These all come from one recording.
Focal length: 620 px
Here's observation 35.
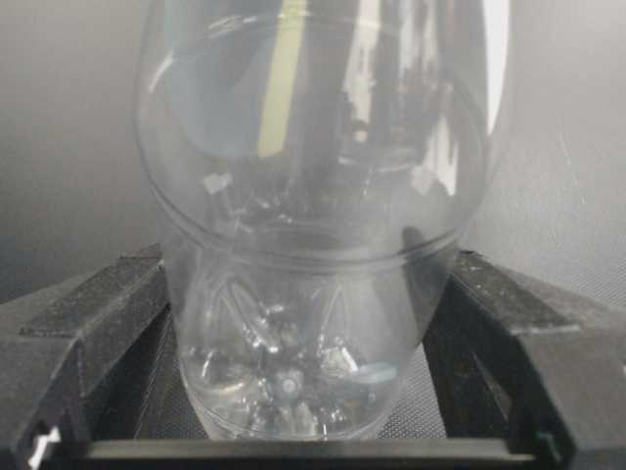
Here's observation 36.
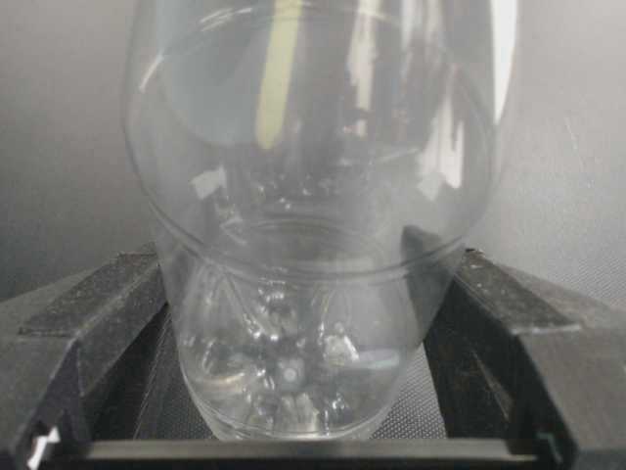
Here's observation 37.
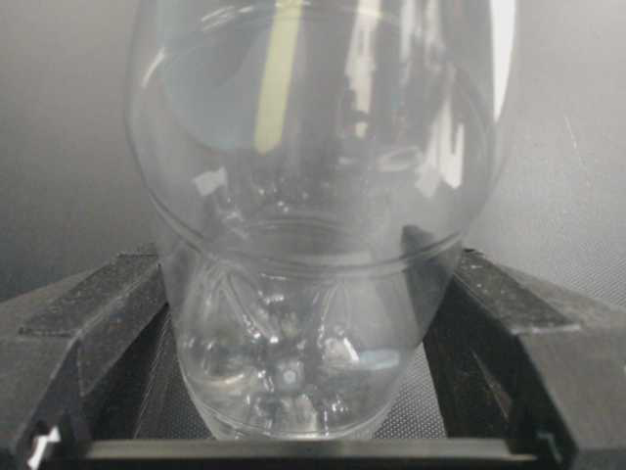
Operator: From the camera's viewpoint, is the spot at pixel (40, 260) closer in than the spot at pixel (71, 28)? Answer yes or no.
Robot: yes
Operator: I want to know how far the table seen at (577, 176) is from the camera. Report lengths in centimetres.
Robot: 18.2 centimeters
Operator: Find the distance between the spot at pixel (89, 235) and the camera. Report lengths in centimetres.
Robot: 16.5 centimeters
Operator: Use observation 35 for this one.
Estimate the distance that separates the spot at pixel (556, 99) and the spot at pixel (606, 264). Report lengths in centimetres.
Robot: 6.4 centimeters
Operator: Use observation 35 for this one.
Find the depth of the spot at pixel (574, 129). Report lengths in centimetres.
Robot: 19.9 centimeters
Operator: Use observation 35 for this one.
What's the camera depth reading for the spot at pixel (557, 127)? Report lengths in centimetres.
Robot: 19.9 centimeters
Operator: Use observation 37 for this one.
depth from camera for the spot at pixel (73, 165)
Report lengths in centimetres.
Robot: 17.6 centimeters
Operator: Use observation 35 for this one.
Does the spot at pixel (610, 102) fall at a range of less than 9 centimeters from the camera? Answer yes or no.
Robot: no
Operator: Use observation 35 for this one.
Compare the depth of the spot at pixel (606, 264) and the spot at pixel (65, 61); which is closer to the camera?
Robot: the spot at pixel (606, 264)
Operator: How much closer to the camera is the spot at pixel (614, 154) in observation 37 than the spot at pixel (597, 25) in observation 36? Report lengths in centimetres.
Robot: 2.8 centimeters
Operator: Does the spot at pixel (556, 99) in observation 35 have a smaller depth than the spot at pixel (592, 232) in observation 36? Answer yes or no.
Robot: no
